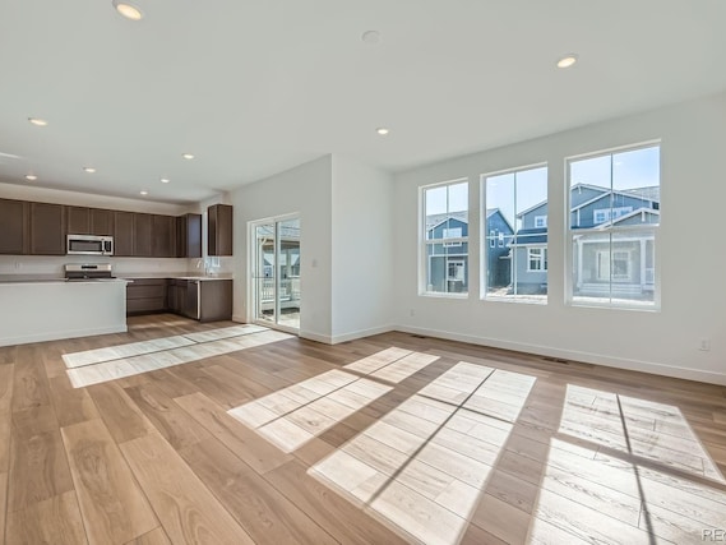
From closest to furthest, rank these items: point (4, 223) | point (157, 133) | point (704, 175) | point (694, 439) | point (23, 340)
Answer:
point (694, 439) → point (704, 175) → point (157, 133) → point (23, 340) → point (4, 223)

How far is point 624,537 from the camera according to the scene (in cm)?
141

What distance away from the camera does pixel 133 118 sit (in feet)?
12.1

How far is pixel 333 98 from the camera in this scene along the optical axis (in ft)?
10.5

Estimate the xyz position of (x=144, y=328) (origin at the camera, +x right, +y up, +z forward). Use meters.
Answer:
(-4.03, -1.04, 6.27)

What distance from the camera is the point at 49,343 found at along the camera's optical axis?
5139mm

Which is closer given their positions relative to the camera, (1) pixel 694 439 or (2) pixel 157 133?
(1) pixel 694 439

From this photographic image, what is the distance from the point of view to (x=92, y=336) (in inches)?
222

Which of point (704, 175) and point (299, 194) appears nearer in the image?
point (704, 175)

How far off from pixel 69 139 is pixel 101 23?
113 inches

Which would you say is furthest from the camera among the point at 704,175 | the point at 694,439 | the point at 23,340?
the point at 23,340

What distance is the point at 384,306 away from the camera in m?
5.77

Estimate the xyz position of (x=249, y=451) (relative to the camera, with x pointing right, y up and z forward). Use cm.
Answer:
(-73, -116, 216)

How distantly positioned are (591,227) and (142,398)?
5.03 m

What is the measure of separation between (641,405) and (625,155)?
2.69 meters

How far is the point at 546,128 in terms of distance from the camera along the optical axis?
3.83 m

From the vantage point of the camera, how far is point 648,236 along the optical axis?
3.47 meters

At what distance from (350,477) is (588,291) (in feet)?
11.6

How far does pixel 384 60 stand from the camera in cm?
259

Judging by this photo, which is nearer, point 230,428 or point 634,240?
point 230,428

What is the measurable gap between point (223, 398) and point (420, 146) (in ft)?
12.5

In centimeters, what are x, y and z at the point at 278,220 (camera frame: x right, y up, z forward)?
(-150, 94, 600)

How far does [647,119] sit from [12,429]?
247 inches
